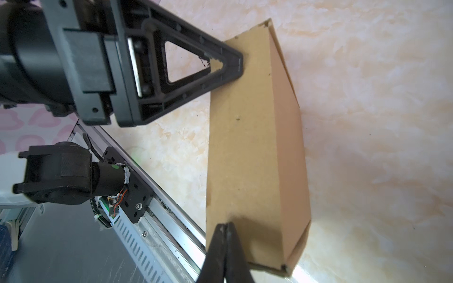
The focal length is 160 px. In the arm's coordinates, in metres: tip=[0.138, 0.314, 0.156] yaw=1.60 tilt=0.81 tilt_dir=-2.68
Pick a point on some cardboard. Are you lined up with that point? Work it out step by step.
Cardboard: at (257, 193)
Going straight down, the gripper lands at: (266, 204)
Gap right in the picture: about 0.020 m, after correcting for the viewing angle (in raw pixels, the point is left of the landing spot)
Gap up in the picture: about 0.020 m
Picture right, in the arm's axes = (cos(yaw), sin(yaw)) = (cos(1.60), sin(1.60)) = (-0.029, 1.000)
Picture up, in the arm's axes = (-sin(yaw), cos(yaw)) = (-1.000, -0.029)
Move = gap right * picture right + gap up * picture up = 0.020 * (-0.029, 1.000) + 0.020 * (-1.000, -0.029) = (-0.021, 0.019) m
Goal = tip + move = (0.138, 0.314) + (-0.021, 0.019) = (0.117, 0.333) m
Length of the move = sqrt((-0.021)^2 + 0.019^2) = 0.028 m
Lined up (within 0.02 m)? 0.028 >= 0.02, so no
